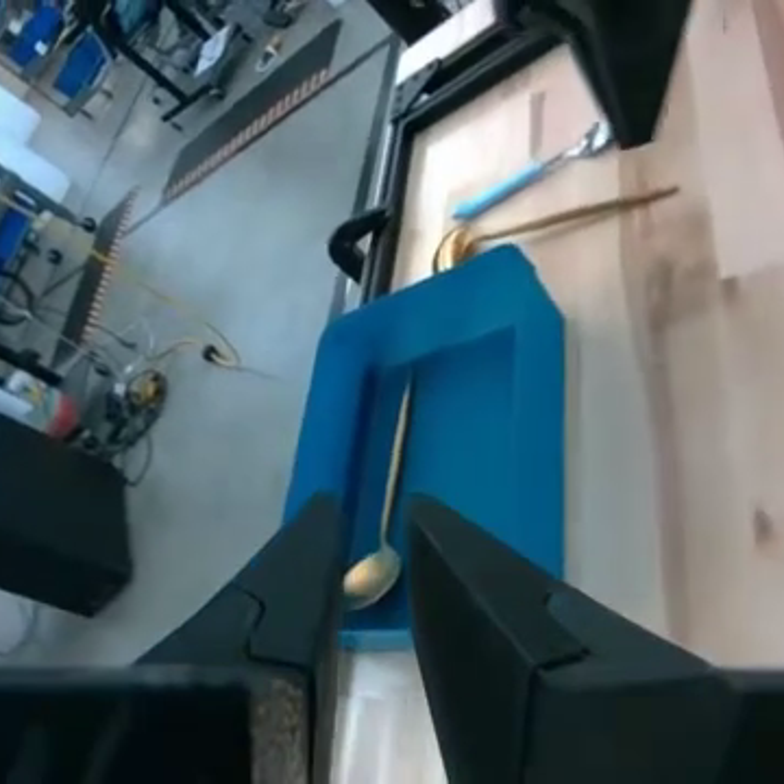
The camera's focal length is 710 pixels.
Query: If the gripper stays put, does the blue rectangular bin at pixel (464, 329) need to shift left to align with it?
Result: yes
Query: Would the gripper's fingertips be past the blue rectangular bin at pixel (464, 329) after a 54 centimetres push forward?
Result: yes
